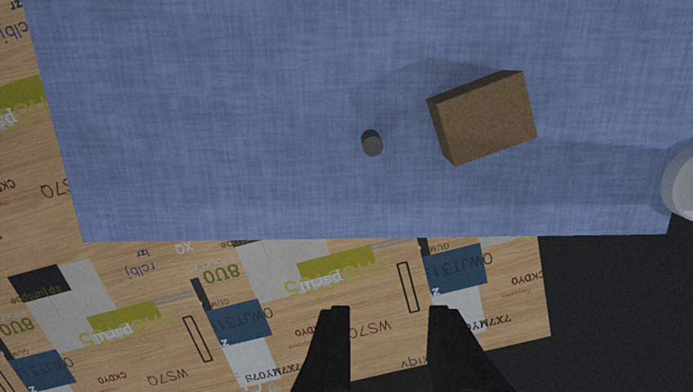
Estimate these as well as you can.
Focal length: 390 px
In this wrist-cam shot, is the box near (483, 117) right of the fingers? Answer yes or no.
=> yes
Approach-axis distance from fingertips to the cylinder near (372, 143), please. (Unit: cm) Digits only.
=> 28.3
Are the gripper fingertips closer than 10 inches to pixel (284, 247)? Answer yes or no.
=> no
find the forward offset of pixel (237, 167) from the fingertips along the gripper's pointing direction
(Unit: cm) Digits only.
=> 32.4
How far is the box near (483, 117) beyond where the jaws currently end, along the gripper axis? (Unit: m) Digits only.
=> 0.275
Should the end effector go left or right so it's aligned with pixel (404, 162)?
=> right
